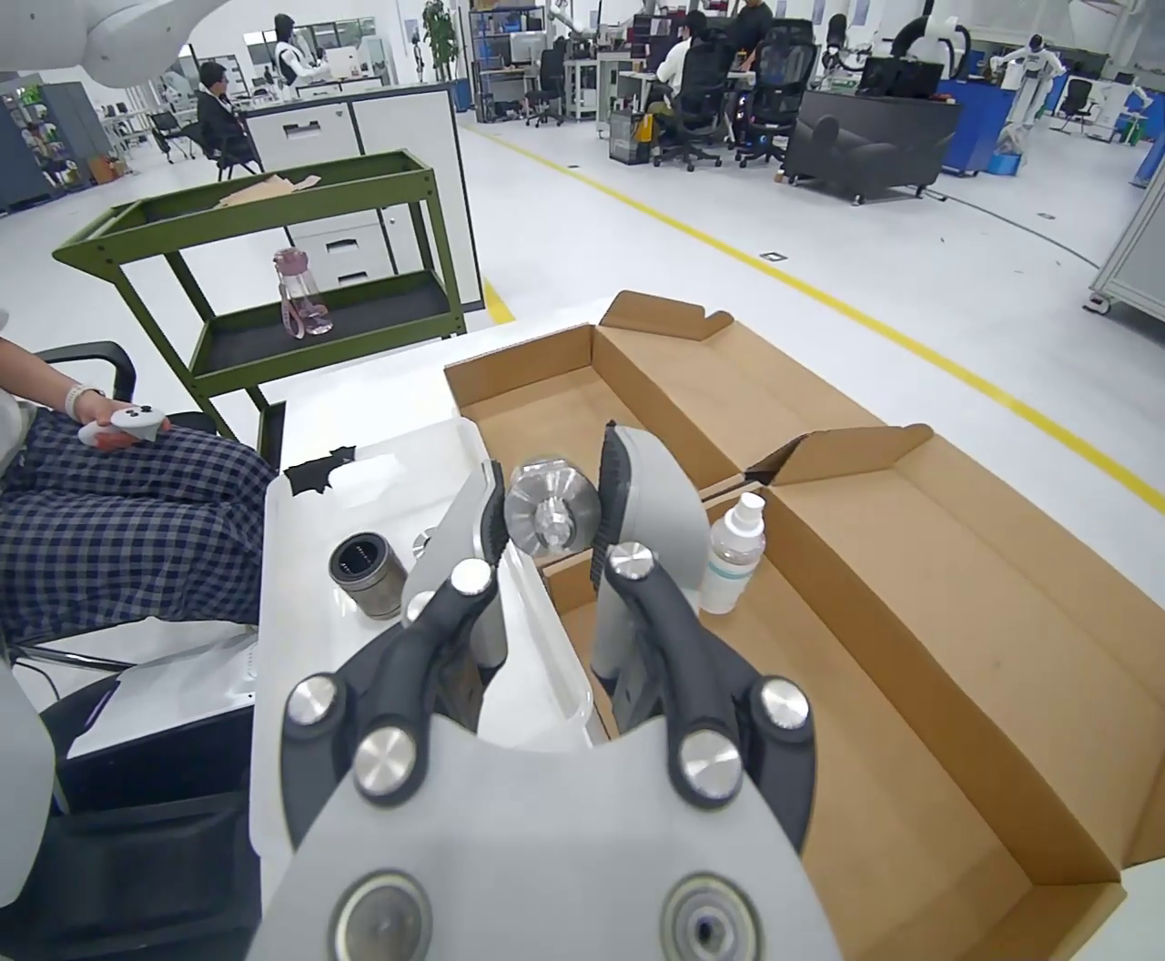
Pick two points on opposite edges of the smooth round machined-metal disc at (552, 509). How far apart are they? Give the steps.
True size: about 2.4 cm
Opposite edges: (506, 509), (600, 509)
Size in the image = 600 - 506 = 94 px
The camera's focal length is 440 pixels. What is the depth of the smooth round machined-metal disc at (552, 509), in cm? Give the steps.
Distance = focal length * true size / size in the image = 440 * 2.4 / 94 = 11.2 cm
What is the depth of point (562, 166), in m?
3.976
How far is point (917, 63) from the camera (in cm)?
260.3
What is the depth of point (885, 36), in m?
2.623
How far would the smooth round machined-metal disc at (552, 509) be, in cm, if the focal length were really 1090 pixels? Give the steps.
Distance = focal length * true size / size in the image = 1090 * 2.4 / 94 = 27.8 cm
